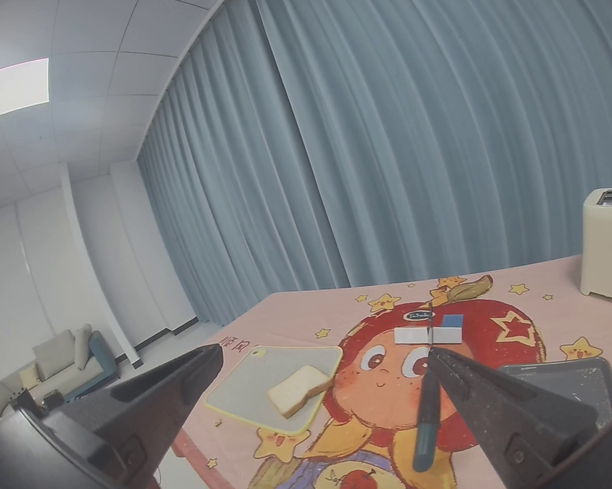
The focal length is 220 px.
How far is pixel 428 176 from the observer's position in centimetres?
82.8

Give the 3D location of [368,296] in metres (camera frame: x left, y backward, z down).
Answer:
(-0.167, -0.566, 0.143)

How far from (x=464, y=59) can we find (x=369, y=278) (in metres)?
1.142

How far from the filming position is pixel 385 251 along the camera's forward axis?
1062 mm

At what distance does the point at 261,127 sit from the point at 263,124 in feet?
0.071

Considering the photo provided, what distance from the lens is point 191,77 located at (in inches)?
62.98

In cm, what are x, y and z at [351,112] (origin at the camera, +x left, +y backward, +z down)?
(-21.7, -96.8, -65.6)

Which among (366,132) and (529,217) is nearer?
(529,217)

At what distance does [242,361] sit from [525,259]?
3.703 ft

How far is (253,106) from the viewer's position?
1230 millimetres

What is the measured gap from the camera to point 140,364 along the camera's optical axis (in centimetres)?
235.9

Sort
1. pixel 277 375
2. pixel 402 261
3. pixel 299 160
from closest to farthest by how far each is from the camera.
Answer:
pixel 277 375 → pixel 402 261 → pixel 299 160

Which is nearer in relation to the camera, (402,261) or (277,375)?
(277,375)

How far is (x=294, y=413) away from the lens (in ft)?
0.923

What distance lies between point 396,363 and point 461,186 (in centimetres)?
79.7

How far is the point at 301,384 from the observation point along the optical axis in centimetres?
32.2

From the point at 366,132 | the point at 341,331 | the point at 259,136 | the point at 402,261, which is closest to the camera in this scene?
the point at 341,331

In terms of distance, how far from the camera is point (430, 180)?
32.54 inches

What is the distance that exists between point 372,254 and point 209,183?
5.068ft

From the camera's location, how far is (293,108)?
107.2cm

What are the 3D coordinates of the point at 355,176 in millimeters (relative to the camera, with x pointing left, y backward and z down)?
(-237, -1018, -330)

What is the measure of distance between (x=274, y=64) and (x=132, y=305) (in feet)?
12.252

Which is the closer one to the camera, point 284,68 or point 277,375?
point 277,375
